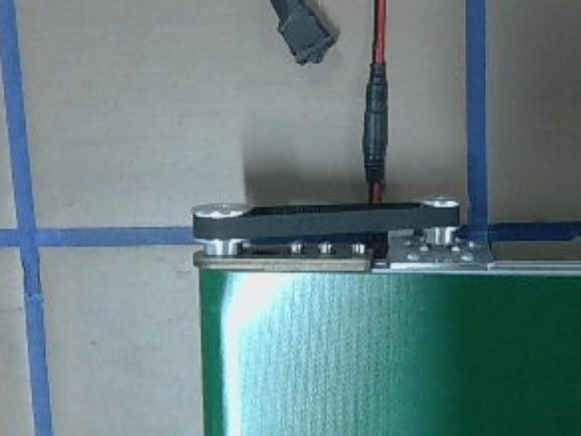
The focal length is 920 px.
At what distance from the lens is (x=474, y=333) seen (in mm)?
407

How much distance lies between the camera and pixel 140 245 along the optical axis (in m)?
0.50

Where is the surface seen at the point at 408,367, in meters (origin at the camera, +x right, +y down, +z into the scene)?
(0.053, 0.067, 0.414)

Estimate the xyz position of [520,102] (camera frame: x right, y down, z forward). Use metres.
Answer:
(0.116, -0.059, 0.457)

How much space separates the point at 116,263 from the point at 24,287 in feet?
0.17

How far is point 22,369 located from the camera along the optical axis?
0.52 m

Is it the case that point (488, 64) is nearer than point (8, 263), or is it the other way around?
point (488, 64)

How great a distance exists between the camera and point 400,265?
1.344ft

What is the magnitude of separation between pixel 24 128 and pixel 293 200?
144mm

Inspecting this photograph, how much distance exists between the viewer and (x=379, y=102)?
1.516 feet

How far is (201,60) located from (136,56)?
0.03 m

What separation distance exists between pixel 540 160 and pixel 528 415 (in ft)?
0.43

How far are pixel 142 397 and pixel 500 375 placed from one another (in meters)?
0.20

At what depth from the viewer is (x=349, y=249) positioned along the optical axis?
418mm

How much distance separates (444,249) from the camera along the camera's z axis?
42.9 centimetres

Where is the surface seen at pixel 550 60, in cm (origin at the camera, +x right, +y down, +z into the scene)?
(13.0, -7.9, 45.2)

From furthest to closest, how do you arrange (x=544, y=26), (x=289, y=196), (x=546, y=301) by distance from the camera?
(x=289, y=196) > (x=544, y=26) > (x=546, y=301)

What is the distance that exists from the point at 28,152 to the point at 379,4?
0.20 m

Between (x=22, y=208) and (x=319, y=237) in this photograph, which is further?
(x=22, y=208)

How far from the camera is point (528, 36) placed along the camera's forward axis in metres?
0.45

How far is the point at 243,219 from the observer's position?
41.6cm

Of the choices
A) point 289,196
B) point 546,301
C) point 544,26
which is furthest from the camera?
point 289,196

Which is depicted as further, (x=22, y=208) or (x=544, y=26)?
(x=22, y=208)
